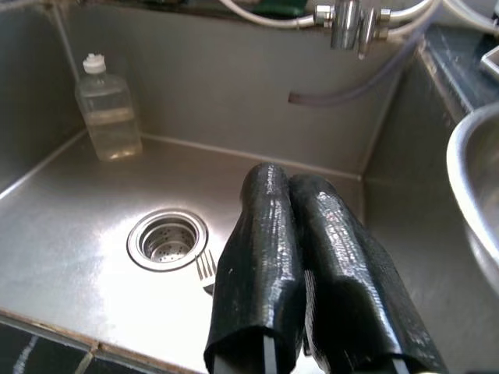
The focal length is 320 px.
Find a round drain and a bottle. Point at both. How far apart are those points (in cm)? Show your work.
Round drain: pixel (167, 239), depth: about 43.4 cm
Bottle: pixel (103, 93), depth: about 46.6 cm
Difference across the image: about 23.4 cm
Depth difference = 46.6 - 43.4 = 3.2 cm
Distance = sqrt(difference across the image^2 + depth difference^2) = sqrt(23.4^2 + 3.2^2) = 23.6 cm
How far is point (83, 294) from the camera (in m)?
0.362
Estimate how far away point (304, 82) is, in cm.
44.0
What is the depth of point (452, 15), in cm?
34.2
